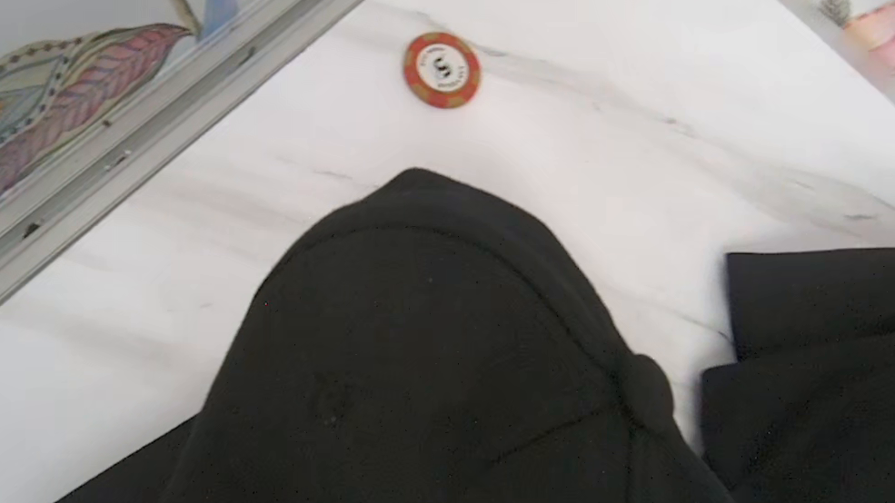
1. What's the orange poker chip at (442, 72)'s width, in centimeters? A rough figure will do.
4cm.
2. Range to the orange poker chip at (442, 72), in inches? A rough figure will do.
12in.
